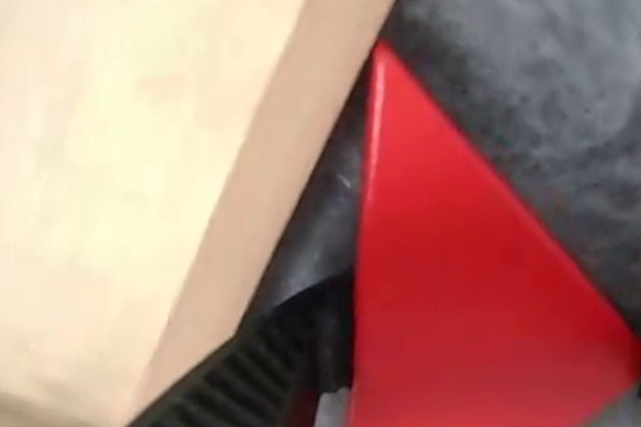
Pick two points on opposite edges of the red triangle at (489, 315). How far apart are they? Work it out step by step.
Physical size ≈ 4.2 cm
Opposite edges: (355, 307), (626, 325)
Apparent size = √((626 − 355)² + (325 − 307)²) = 272 px
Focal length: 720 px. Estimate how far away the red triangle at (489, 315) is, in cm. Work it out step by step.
Depth = focal length × physical size / apparent size = 720 × 4.2 / 272 = 11.1 cm
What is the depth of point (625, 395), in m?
0.124
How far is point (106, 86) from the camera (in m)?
0.104
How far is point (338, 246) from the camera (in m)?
0.114
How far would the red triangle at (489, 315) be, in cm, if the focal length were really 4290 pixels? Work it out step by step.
Depth = focal length × physical size / apparent size = 4290 × 4.2 / 272 = 66.2 cm
